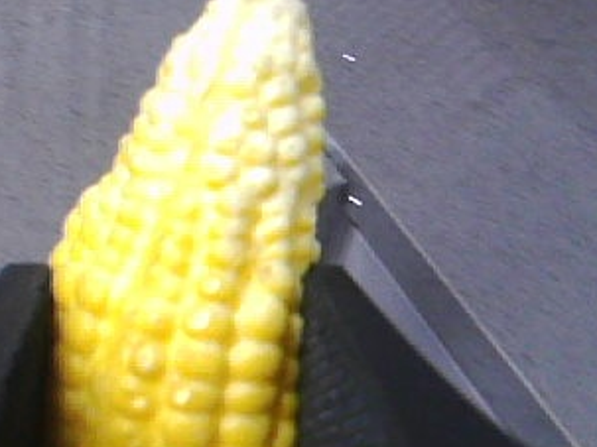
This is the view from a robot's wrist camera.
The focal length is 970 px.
**Question:** Checking: how far is the surface at (357, 394) from my camera right now?
**Answer:** The depth is 8.9 cm.

**Question:** Estimate depth: the surface at (46, 136).
**Answer:** Somewhere near 62.7 cm.

**Question:** How far apart, point to point, are the surface at (105, 292) and the surface at (215, 77)?
**Answer:** Approximately 2.7 cm.

**Question:** Need to know if the surface at (400, 62) is further from the camera than the surface at (215, 77). Write 1 for yes and 0 for no.
**Answer:** 1

**Question:** Checking: how far is the surface at (105, 292) from my camera right now?
**Answer:** Approximately 10.3 cm.

**Question:** Along the viewing direction, how far away is the surface at (6, 146)?
**Answer:** It's about 61.4 cm away.

**Question:** In this picture, how far from the camera is the surface at (172, 266)?
**Answer:** Roughly 10.2 cm.

